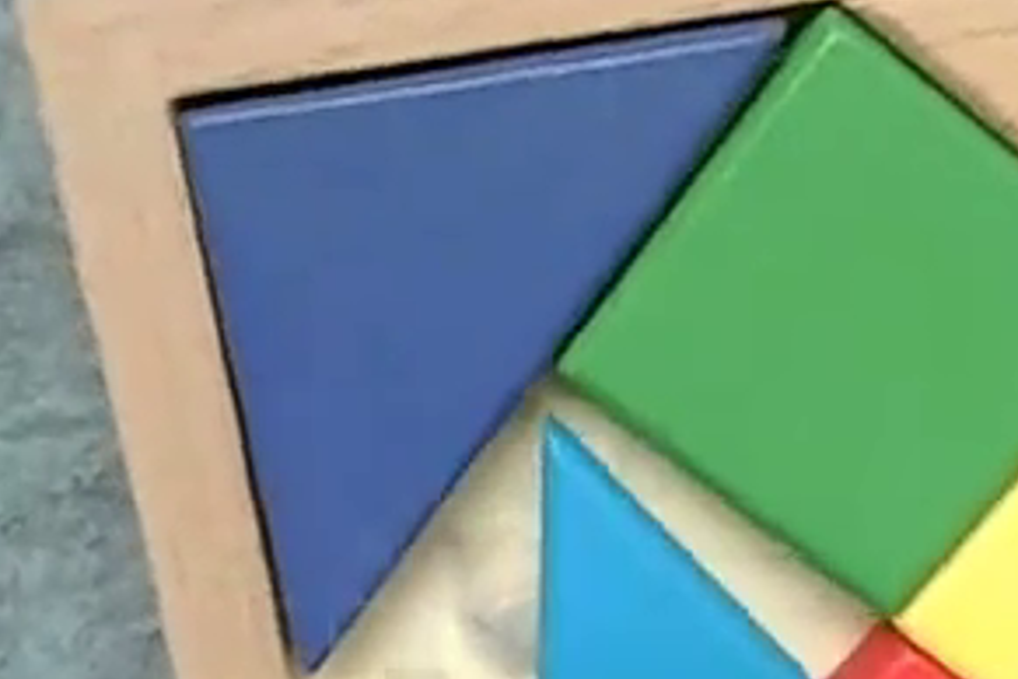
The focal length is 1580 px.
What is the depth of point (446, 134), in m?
0.123
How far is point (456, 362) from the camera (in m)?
0.129
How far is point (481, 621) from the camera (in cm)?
14.2
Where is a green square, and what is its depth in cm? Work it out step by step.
Pixel: (872, 309)
Edges: (731, 500), (1000, 142)
Span in the image = sqrt((1000 - 731)^2 + (500 - 142)^2) = 448 px
Real span ≈ 3.5 cm
Depth = focal length * real span / span in the image = 1580 * 3.5 / 448 = 12.3 cm
